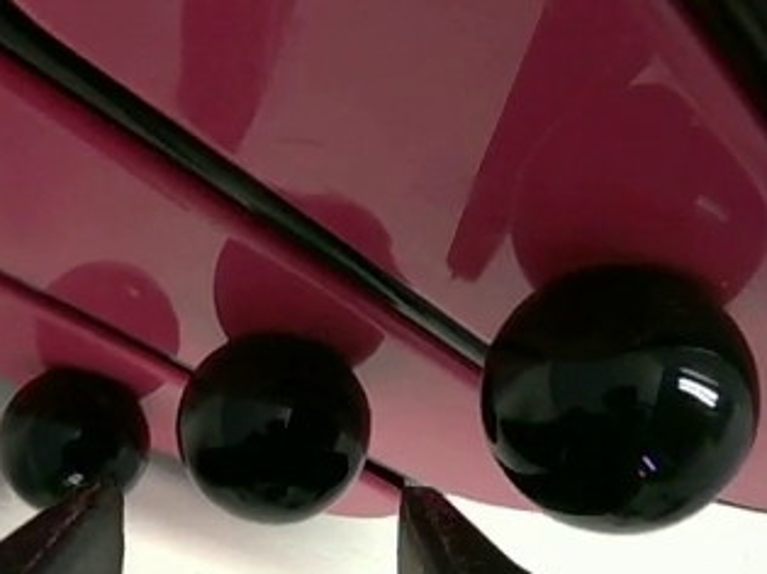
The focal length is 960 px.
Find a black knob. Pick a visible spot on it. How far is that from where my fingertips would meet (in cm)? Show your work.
Where the fingertips would meet: at (256, 506), depth ≈ 14.9 cm
Black knob: at (619, 383), depth ≈ 9.8 cm
Forward = object depth − fingertip depth = 9.8 − 14.9 = -5.1 cm
Right of the fingertips ≈ 3.9 cm
Down from the fingertips ≈ -1.8 cm
Distance = √(forward² + right² + down²) = √((-5.1)² + 3.9² + (-1.8)²) = 6.7 cm
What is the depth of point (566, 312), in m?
0.102
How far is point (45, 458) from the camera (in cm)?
18.0
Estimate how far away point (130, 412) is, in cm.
18.6
